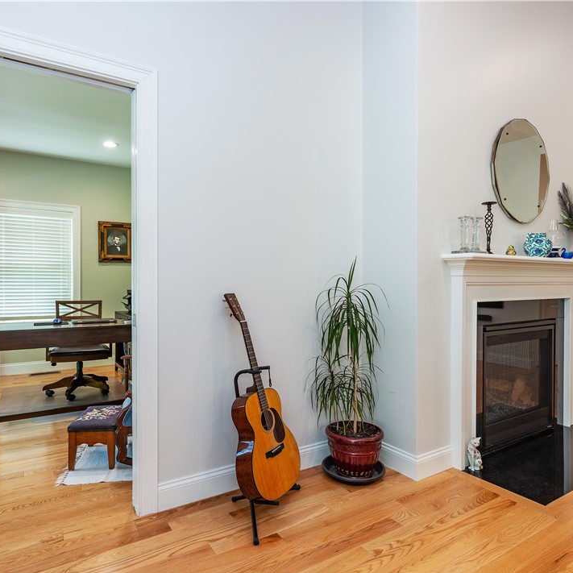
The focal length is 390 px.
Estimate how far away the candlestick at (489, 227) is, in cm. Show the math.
Edge pixels: (490, 200), (485, 252)
Actual span ~ 31.9 cm
Span in the image = sqrt((490 - 485)**2 + (252 - 200)**2) = 52 px
Depth = focal length * actual span / span in the image = 390 * 31.9 / 52 = 239.2 cm
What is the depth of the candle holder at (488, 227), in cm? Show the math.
Edge pixels: (489, 200), (489, 253)
Actual span ~ 32.9 cm
Span in the image = 253 - 200 = 53 px
Depth = focal length * actual span / span in the image = 390 * 32.9 / 53 = 242.1 cm
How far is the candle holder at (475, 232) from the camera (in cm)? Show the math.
Edge pixels: (476, 216), (476, 252)
Actual span ~ 21.5 cm
Span in the image = 252 - 216 = 36 px
Depth = focal length * actual span / span in the image = 390 * 21.5 / 36 = 232.9 cm
